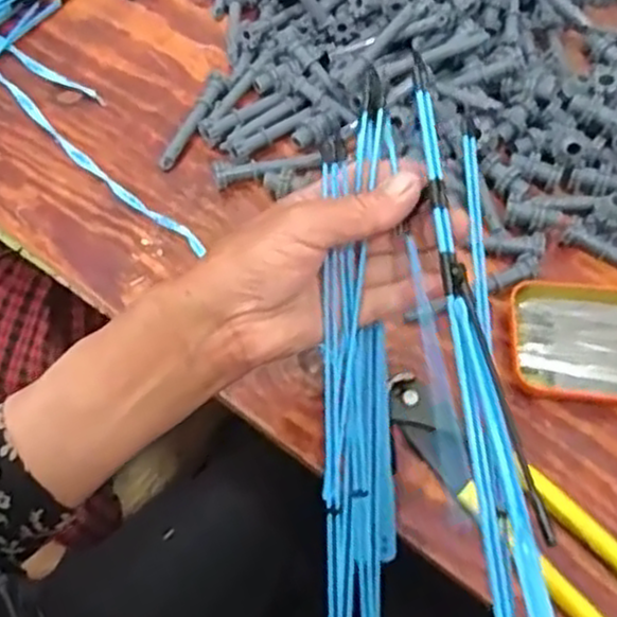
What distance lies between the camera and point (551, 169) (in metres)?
0.576

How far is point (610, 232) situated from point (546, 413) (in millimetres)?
145

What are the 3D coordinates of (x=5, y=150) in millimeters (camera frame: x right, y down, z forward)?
(-244, -128, 598)

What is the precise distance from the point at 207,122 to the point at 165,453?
0.608 meters

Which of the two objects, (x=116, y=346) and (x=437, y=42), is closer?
(x=116, y=346)

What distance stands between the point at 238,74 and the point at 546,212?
0.268 m

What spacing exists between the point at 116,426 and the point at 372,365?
0.139m

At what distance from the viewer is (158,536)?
64.0 cm

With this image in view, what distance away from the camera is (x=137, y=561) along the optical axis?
2.051ft

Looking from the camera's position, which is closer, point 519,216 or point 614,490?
point 614,490

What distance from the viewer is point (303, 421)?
19.46 inches

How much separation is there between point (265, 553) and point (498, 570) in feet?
1.006

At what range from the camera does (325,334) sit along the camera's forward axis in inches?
15.65

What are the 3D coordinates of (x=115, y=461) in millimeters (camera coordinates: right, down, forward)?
(-97, 75, 391)

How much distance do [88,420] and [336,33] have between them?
1.302ft

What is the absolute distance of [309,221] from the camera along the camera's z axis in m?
0.358

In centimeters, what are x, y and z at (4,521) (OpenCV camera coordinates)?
(-14.7, 10.1, 38.1)

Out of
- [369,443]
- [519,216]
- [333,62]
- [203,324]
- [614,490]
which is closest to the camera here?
[203,324]

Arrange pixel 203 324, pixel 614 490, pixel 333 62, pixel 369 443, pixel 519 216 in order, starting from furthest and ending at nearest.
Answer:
1. pixel 333 62
2. pixel 519 216
3. pixel 614 490
4. pixel 369 443
5. pixel 203 324

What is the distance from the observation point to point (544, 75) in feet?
1.956

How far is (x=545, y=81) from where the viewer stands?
594mm

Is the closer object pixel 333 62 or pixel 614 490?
pixel 614 490

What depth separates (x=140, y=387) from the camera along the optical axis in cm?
37.5
